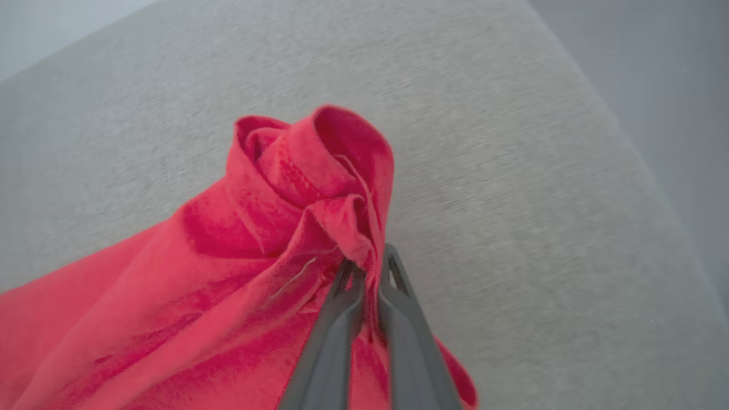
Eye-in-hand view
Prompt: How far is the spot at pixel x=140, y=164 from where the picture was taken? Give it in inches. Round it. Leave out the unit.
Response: 8

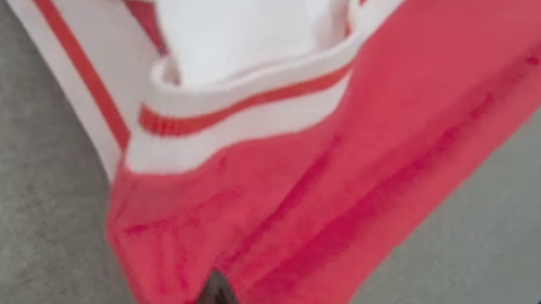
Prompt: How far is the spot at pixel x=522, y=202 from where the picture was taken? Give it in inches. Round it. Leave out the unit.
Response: 9

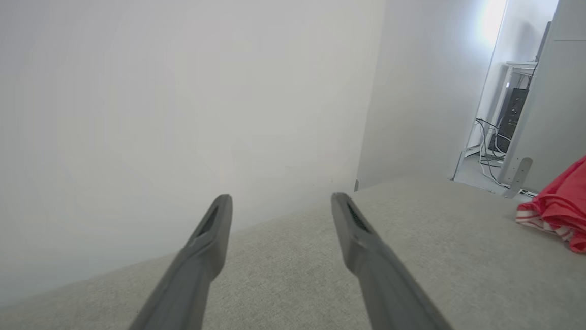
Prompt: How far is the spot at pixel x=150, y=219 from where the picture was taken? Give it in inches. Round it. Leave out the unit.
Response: 15

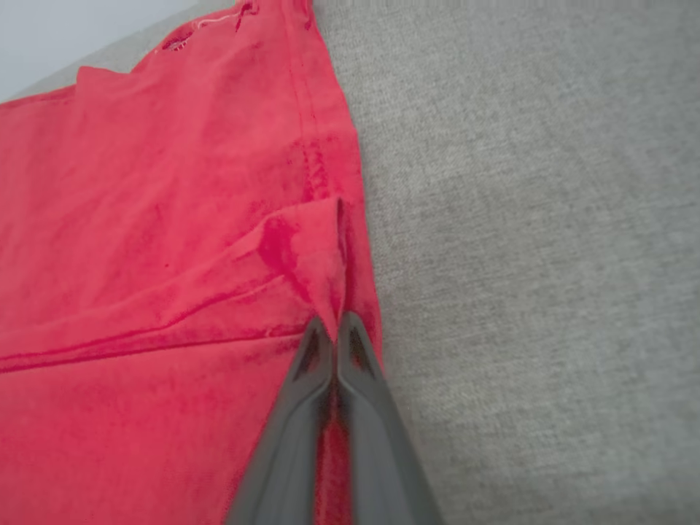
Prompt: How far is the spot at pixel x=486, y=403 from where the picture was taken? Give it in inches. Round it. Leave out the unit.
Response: 4

